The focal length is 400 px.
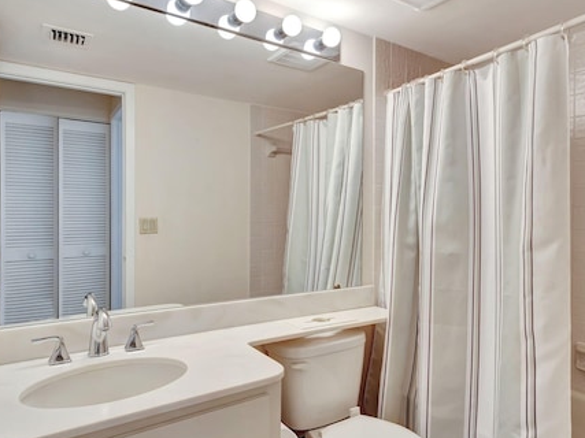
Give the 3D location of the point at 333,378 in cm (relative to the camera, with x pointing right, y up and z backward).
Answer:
(18, -67, -170)

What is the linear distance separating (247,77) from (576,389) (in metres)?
2.13

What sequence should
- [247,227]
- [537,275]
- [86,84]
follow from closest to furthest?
[537,275]
[86,84]
[247,227]

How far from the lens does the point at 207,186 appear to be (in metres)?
1.70

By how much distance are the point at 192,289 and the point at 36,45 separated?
1.01 metres

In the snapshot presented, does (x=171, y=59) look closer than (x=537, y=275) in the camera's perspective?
No

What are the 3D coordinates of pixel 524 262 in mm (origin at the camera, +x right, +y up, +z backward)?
(789, -146, -1289)

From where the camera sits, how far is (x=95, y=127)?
1.50 m

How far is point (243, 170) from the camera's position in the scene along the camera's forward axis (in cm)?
178

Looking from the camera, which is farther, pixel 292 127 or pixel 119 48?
pixel 292 127

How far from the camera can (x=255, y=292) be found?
5.92ft

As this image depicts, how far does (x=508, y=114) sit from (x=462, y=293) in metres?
0.72

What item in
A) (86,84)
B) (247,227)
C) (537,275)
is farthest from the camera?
(247,227)

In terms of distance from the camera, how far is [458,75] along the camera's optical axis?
1.56m

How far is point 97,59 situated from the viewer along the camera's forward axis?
1.50m

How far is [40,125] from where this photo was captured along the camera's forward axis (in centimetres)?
141

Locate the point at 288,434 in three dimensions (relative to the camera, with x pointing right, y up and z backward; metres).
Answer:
(-0.01, -0.82, -1.57)

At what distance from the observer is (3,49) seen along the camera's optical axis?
4.44 ft

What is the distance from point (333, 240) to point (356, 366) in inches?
23.8

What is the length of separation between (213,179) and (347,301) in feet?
2.97

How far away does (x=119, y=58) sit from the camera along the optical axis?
1.53m

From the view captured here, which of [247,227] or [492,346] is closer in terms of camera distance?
[492,346]

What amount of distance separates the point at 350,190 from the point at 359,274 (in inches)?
17.6
